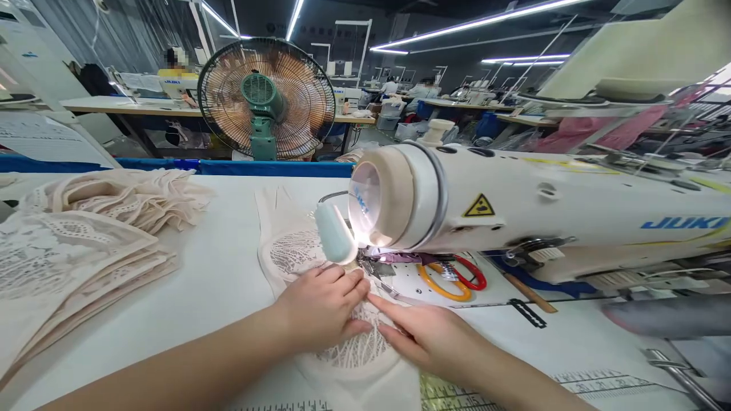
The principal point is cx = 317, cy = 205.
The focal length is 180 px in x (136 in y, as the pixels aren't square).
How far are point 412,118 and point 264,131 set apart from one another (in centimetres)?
458.5

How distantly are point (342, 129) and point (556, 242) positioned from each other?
6.417 feet

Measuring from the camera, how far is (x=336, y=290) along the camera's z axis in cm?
21.2

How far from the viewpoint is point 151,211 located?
0.29 m

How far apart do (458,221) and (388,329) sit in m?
0.20

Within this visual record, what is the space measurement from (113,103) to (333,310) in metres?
2.06

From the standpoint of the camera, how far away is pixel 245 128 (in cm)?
64.9

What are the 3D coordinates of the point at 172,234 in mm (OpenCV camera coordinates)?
(-253, 68, 314)

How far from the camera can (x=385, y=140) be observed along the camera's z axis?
348.3 cm

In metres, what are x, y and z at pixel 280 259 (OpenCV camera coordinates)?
(-0.057, 0.112, 0.277)

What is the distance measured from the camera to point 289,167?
64.4 centimetres

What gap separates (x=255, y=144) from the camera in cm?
61.3

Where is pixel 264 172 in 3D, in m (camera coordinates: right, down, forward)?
(-0.188, -0.154, 0.636)

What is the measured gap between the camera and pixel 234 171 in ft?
2.04

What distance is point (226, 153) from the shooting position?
198.1 cm

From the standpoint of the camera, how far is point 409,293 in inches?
10.35

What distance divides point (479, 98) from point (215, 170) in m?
4.05
